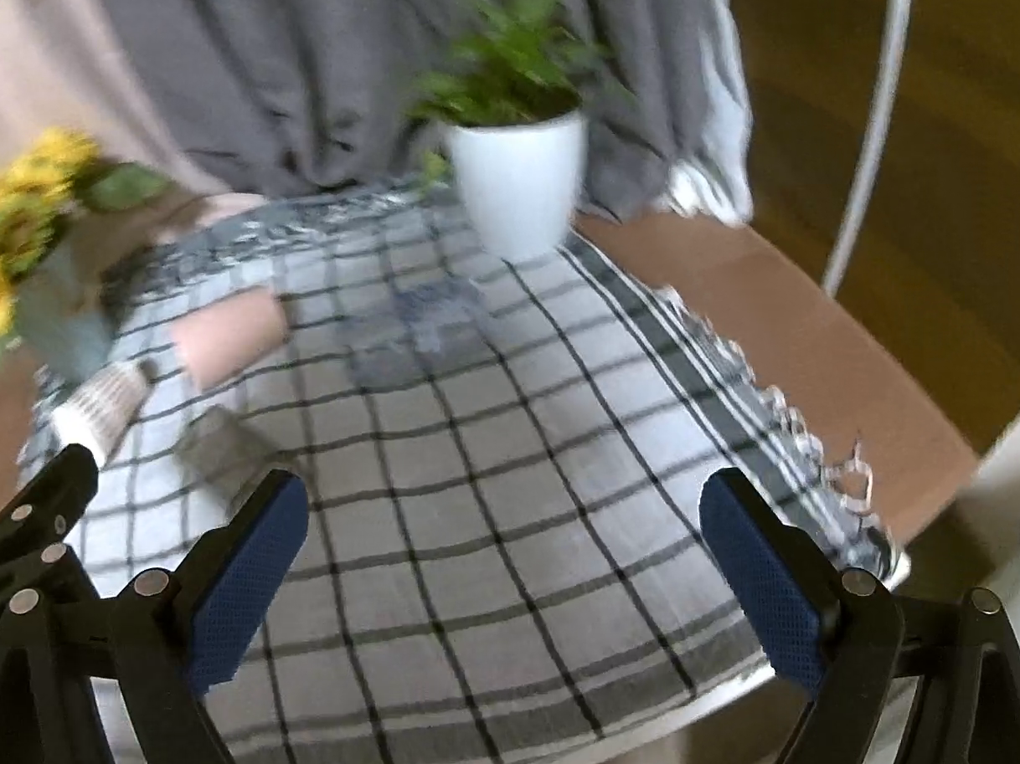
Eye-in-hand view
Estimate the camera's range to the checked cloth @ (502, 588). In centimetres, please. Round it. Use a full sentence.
The camera is separated from the checked cloth @ (502, 588) by 30 cm.
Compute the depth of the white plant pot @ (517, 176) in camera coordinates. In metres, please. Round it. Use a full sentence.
The white plant pot @ (517, 176) appears at a camera distance of 0.46 m.
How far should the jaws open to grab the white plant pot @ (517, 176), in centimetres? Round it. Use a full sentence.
The real-world width of the white plant pot @ (517, 176) is close to 12 cm.
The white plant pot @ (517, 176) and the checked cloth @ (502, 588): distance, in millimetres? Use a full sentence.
The distance of the white plant pot @ (517, 176) from the checked cloth @ (502, 588) is about 349 mm.
